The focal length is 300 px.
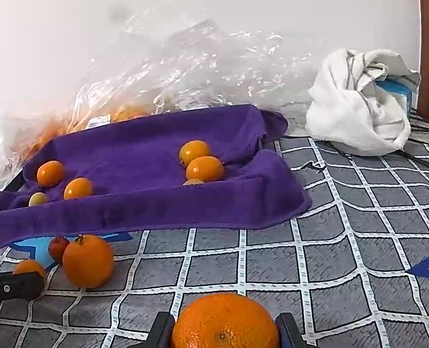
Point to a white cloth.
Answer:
[358,103]

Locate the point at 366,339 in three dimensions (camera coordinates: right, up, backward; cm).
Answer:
(8.5, -8.7, -13.0)

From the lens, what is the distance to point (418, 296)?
5.95 inches

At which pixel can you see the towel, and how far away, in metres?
(141, 211), 0.254 metres

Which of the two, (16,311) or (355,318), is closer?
(355,318)

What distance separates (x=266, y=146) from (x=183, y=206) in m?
0.17

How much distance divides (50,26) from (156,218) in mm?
531

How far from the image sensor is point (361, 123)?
300mm

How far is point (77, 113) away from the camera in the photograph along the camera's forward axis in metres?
0.53

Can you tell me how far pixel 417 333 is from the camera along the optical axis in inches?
5.02

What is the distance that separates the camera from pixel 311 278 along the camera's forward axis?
18.5 cm

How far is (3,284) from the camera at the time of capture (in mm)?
159

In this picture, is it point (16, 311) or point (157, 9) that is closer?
point (16, 311)

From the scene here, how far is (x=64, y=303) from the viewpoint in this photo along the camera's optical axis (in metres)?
0.20

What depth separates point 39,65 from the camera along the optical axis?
1.798ft

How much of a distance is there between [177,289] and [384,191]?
21.3cm

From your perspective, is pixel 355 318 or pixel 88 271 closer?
pixel 355 318

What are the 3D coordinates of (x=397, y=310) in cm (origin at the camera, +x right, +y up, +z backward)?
(11.1, -7.7, -14.2)

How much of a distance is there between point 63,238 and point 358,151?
1.066 ft
